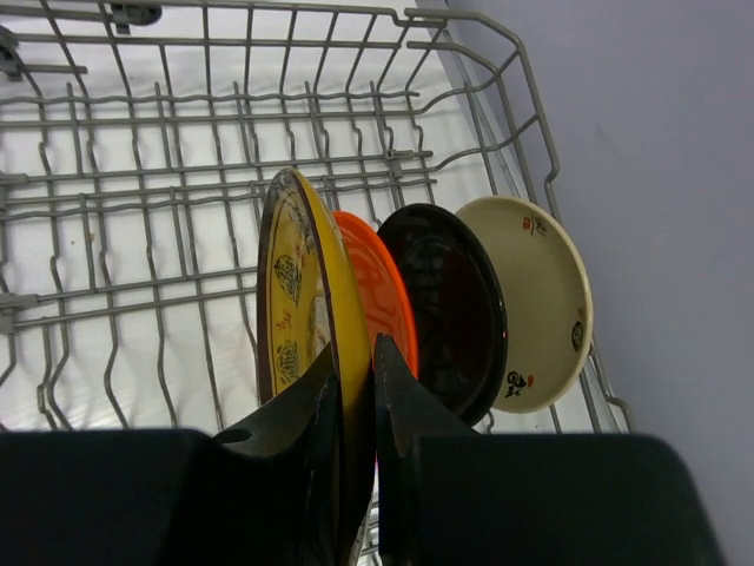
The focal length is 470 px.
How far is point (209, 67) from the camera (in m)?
0.340
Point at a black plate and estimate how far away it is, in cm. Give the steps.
Location: (455, 308)
Opposite edges: (422, 204), (483, 416)
Span in the image = sqrt((483 - 422)^2 + (416 - 204)^2) = 221 px
Actual span ≈ 12.8 cm
Depth = focal length * actual span / span in the image = 470 * 12.8 / 221 = 27.2 cm
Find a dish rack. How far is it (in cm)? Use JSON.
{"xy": [177, 155], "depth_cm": 34.7}
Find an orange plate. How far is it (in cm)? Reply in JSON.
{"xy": [377, 282], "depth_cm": 24.3}
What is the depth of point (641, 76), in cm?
34.9
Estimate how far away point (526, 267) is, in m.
0.315
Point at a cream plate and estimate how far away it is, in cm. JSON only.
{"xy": [537, 294], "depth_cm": 31.0}
